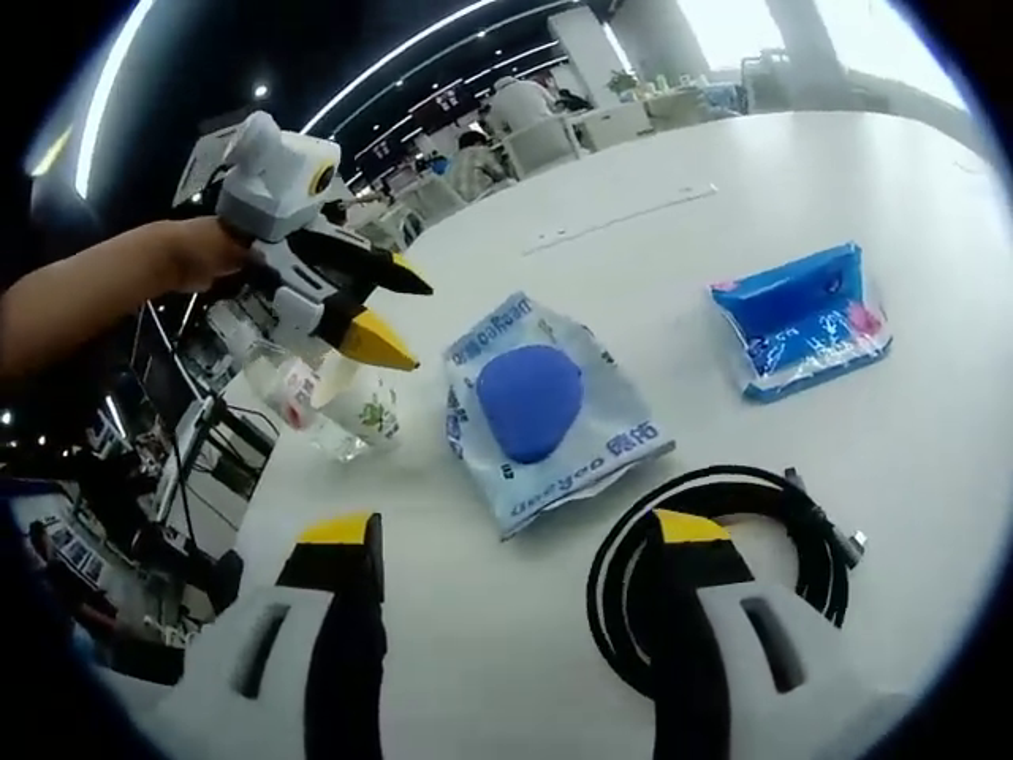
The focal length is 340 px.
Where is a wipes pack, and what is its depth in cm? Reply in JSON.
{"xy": [546, 420], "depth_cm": 21.3}
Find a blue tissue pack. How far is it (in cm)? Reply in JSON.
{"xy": [789, 357], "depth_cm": 14.9}
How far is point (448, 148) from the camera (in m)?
2.66
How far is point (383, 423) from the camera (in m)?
0.27
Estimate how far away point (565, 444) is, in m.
0.20
